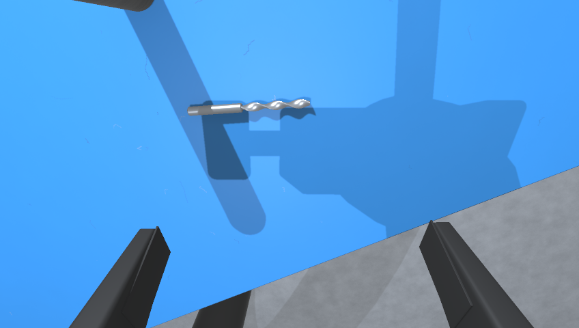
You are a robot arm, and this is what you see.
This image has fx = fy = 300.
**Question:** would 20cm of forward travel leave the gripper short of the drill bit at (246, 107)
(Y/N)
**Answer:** N

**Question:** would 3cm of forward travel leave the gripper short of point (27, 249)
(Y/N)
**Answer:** Y

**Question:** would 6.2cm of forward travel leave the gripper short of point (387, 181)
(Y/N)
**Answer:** Y

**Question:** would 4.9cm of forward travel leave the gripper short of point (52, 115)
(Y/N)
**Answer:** Y

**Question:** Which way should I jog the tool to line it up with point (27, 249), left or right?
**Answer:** left

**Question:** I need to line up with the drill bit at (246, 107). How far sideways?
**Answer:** left: 2.8cm

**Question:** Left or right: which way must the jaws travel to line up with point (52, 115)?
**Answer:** left

